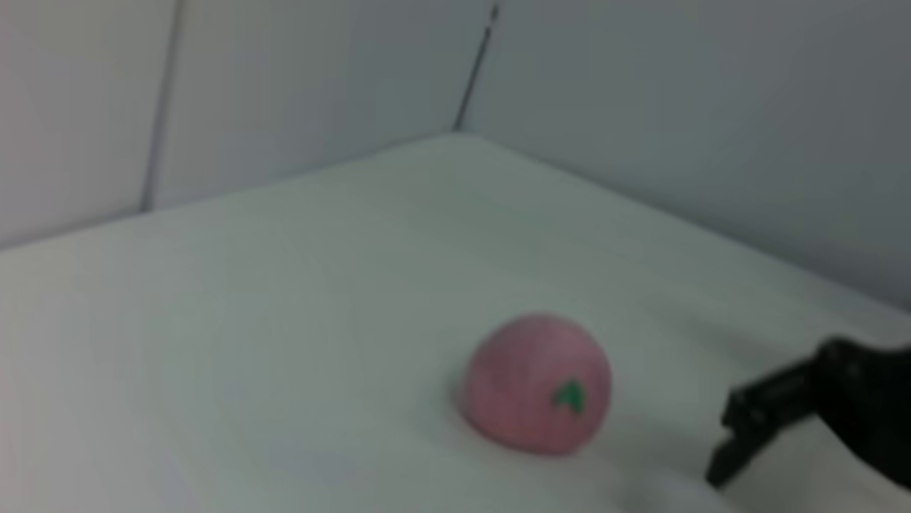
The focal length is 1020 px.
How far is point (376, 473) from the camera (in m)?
0.397
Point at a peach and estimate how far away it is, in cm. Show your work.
Location: (539, 383)
Edge pixels: (471, 354), (606, 412)
Span in the image = √((606 - 471)² + (412 - 354)²) = 147 px
True span ≈ 6.2 cm
Depth = focal length · true span / span in the image = 1020 · 6.2 / 147 = 43.0 cm
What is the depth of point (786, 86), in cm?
72.4
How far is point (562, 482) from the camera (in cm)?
42.6
